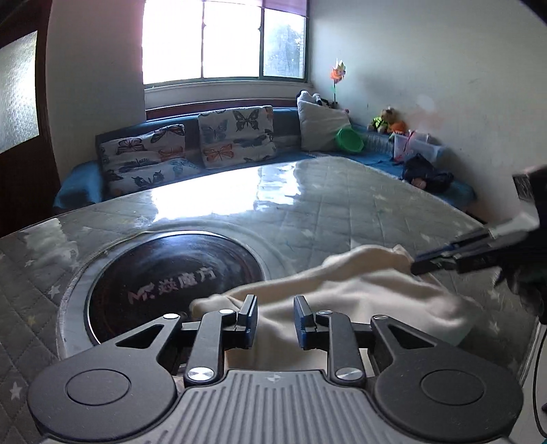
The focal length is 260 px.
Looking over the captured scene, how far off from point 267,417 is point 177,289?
265 millimetres

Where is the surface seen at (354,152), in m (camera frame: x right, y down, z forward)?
(0.697, -0.778, 2.082)

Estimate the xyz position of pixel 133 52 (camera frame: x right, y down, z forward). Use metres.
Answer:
(-1.044, -1.381, 1.260)

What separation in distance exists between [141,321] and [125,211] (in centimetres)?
29.3

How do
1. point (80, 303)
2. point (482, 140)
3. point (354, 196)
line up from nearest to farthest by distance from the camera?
point (80, 303)
point (354, 196)
point (482, 140)

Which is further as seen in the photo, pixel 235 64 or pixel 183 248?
pixel 235 64

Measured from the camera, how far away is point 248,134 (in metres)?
1.843

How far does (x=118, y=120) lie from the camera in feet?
4.797

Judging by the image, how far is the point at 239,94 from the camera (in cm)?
244.7

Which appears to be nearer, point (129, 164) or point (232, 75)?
point (129, 164)

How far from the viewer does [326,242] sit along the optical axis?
0.369 metres

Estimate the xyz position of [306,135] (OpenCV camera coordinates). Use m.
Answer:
(0.277, -0.934, 2.117)

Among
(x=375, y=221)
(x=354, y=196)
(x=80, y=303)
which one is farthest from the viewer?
(x=354, y=196)

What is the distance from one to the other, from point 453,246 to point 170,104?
2.615m

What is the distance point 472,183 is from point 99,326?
2403 millimetres

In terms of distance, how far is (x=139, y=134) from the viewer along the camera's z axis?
1502mm

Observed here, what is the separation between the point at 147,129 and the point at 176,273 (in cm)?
166.7

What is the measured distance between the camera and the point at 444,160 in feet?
5.923

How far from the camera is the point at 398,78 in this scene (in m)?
1.876

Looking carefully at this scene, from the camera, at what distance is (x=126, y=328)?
0.226m

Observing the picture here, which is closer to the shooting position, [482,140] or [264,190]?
[264,190]

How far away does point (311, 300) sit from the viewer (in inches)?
8.98

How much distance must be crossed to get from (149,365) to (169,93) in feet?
8.804
